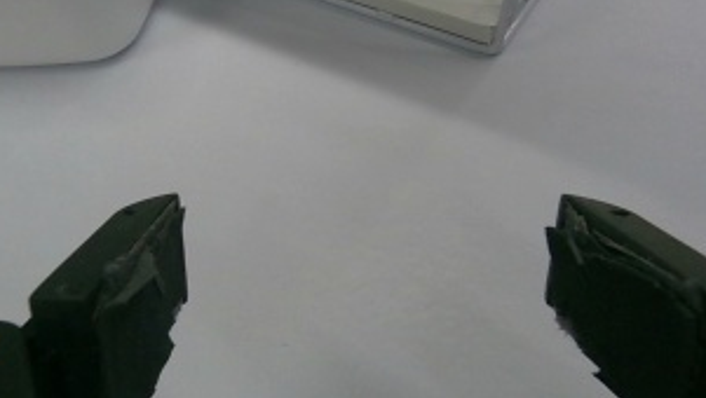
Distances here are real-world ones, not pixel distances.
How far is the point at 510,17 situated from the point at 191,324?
189 millimetres

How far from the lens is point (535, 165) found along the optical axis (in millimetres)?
205

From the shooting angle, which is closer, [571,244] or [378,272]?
[571,244]

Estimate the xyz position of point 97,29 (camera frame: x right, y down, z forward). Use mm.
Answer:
(-124, -82, 237)

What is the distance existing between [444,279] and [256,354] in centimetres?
6.9

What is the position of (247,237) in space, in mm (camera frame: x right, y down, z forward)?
(-40, 15, 192)

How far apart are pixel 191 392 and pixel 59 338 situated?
0.107 meters

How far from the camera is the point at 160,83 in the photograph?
0.242 m

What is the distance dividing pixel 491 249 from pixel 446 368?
0.154 feet

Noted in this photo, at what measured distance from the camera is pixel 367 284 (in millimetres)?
179

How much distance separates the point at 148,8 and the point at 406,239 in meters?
0.191

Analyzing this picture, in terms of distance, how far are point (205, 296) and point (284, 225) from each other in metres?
0.039

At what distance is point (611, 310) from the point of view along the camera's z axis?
3.29 inches

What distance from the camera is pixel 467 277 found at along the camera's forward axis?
0.180 meters

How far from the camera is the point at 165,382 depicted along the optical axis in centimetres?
16.3

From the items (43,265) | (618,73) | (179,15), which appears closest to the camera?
(43,265)

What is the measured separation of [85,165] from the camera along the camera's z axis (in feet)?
0.709

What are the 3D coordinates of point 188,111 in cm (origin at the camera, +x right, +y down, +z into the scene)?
(-7.6, -4.1, 23.0)

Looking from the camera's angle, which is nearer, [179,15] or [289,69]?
[289,69]

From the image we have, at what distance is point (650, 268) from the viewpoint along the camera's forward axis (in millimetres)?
77

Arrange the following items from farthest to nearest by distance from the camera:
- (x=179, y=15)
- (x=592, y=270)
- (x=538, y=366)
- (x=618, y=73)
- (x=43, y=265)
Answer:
(x=179, y=15) → (x=618, y=73) → (x=43, y=265) → (x=538, y=366) → (x=592, y=270)

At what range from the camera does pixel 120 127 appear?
0.746 ft

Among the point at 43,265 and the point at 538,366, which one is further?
the point at 43,265
